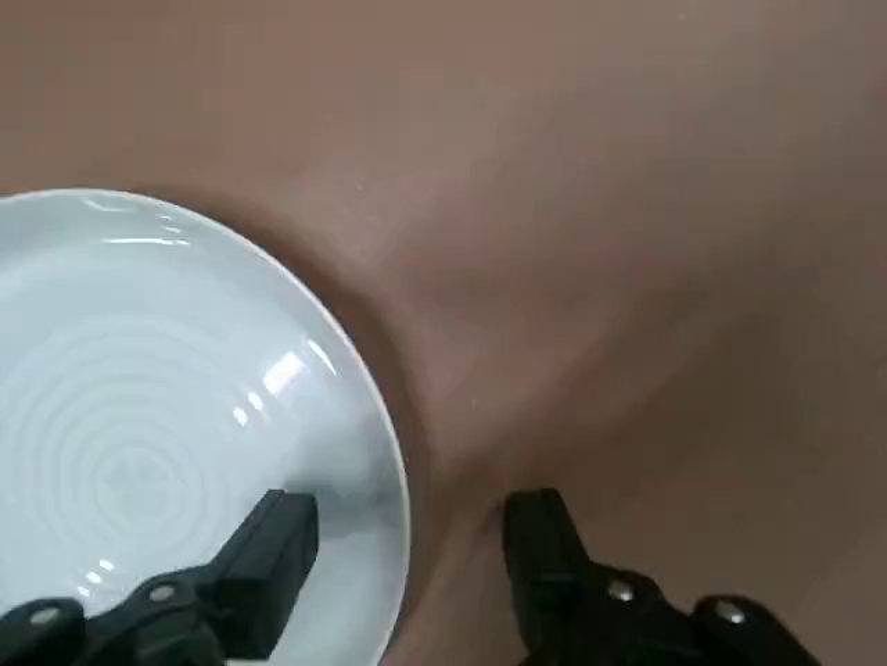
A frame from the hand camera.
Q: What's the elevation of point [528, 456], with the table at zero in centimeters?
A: Approx. 0.0cm.
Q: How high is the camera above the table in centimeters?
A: Approx. 15.8cm.
